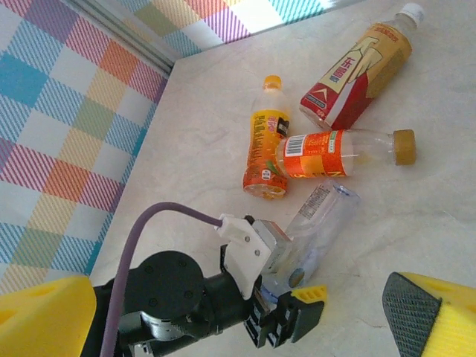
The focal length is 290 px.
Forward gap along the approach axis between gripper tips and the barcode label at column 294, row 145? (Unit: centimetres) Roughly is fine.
29 cm more.
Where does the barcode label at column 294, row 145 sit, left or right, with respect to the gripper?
Right!
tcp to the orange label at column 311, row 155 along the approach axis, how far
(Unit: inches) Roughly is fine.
Estimated 11 in.
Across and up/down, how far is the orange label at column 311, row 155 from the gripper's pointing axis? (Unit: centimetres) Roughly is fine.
Move 9 cm to the right and 6 cm down.
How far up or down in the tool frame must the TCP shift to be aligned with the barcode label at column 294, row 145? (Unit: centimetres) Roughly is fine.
The gripper should go 6 cm down.
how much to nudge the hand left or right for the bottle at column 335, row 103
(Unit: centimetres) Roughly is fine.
I'd say 12 cm to the right.
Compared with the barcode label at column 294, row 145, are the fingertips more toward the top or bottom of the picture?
The fingertips are closer to the bottom edge than the barcode label at column 294, row 145.
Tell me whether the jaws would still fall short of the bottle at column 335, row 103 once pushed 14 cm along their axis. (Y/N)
Y
